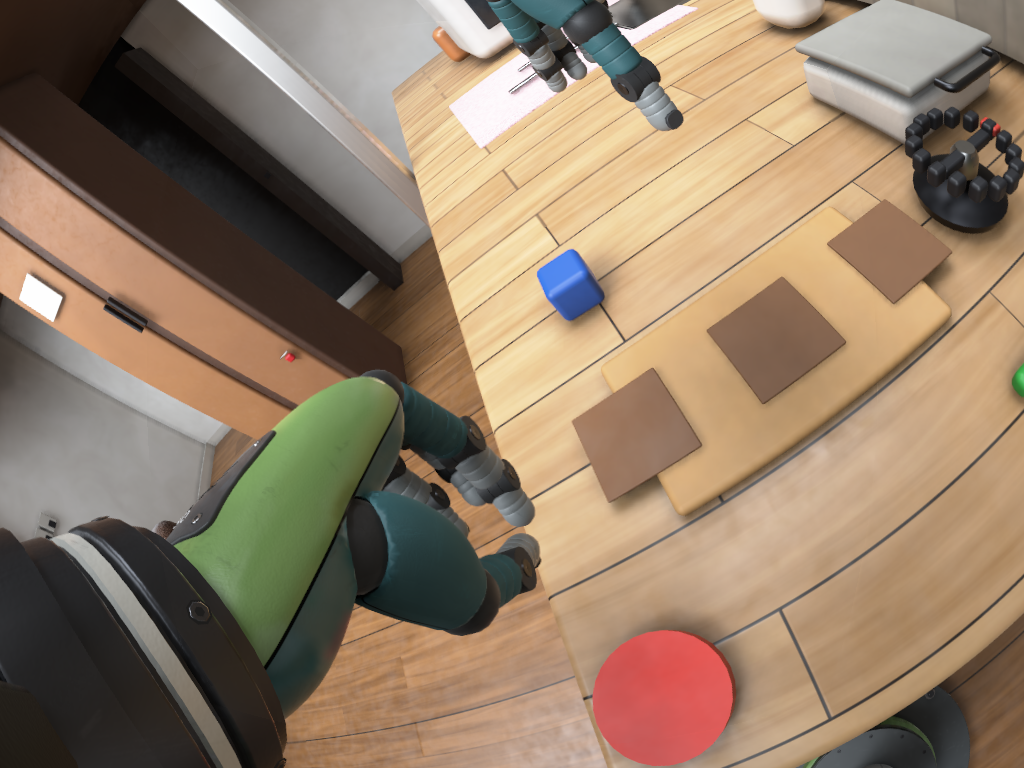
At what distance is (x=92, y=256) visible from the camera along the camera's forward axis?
1.06m

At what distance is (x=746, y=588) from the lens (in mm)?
272

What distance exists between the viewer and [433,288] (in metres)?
2.41

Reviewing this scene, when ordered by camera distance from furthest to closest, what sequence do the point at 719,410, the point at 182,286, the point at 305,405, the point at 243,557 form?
the point at 182,286
the point at 719,410
the point at 305,405
the point at 243,557

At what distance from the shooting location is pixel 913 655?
180mm

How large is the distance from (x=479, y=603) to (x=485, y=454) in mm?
70

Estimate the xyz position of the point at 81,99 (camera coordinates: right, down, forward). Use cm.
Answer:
(-232.6, -153.7, 138.7)

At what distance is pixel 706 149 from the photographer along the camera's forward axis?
1.575 feet

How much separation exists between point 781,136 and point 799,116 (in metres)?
0.05

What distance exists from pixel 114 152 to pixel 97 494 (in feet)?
7.92

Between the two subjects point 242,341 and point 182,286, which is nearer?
point 182,286

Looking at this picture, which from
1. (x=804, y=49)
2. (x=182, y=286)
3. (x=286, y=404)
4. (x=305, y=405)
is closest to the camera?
(x=305, y=405)

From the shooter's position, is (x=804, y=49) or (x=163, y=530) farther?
(x=163, y=530)

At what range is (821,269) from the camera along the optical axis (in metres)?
0.32

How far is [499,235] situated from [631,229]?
0.21 meters

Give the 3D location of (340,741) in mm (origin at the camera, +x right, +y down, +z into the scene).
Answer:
(-695, 1448, 1405)

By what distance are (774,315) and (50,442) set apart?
3.81 m

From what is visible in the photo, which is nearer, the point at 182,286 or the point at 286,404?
the point at 182,286

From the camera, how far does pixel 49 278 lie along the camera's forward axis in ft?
3.34

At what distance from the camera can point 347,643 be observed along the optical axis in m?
1.63

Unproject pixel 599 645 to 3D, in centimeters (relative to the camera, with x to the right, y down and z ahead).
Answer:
(6.6, 19.8, 31.0)

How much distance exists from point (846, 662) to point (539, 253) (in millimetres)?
523

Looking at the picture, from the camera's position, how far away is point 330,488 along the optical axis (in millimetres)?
89
